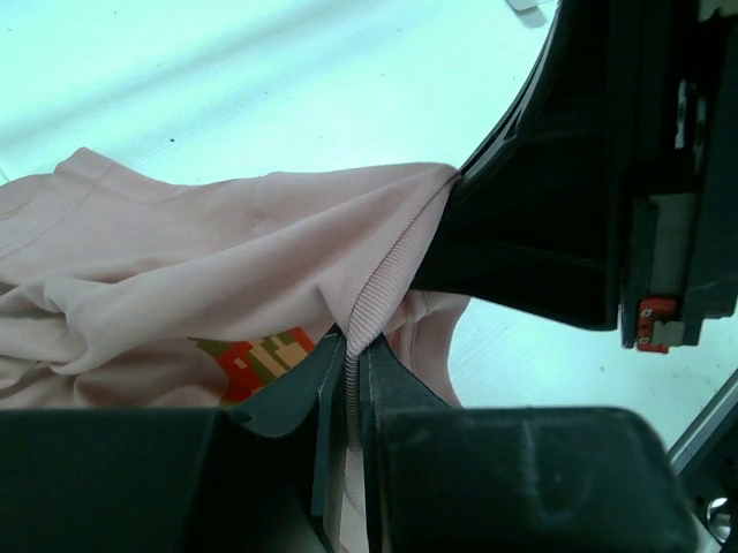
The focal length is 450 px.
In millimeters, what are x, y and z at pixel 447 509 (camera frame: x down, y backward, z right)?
(15, -29, 5)

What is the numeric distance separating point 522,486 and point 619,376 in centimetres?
35.9

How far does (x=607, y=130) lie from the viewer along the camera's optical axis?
9.7cm

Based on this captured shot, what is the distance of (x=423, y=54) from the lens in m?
0.405

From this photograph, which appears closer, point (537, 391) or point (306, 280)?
point (306, 280)

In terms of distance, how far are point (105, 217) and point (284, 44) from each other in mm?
210

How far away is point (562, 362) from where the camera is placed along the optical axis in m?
0.334

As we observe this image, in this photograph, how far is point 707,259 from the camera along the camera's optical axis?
0.318 ft

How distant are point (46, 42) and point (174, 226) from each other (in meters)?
0.202

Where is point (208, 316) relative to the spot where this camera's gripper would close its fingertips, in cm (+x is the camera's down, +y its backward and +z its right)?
(-0.3, -3.0, -6.0)

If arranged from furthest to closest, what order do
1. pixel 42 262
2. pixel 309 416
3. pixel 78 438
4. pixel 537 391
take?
pixel 537 391, pixel 42 262, pixel 309 416, pixel 78 438

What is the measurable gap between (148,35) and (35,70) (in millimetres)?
87

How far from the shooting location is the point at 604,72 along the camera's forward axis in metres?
0.095

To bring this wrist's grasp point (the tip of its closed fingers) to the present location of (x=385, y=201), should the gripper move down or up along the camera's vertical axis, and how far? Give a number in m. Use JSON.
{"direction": "up", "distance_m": 0.043}

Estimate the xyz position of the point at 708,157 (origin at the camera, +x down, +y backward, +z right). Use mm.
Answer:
(-24, -85, 64)

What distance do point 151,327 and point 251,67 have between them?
0.869 ft

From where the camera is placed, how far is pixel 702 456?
1.064ft

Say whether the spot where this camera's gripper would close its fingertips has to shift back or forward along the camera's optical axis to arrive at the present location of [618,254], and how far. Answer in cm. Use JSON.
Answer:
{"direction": "back", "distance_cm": 3.4}

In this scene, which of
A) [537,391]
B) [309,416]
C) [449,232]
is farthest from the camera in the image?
[537,391]

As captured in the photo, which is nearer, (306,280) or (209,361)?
(306,280)

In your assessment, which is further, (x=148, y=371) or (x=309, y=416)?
(x=148, y=371)

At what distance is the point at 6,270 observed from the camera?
0.251 m

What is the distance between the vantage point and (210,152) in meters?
0.339

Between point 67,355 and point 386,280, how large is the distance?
0.615ft

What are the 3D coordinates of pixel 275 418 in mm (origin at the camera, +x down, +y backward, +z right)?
(22, -73, -16)

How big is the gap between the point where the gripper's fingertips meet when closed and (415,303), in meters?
0.031

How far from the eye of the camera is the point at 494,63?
416 millimetres
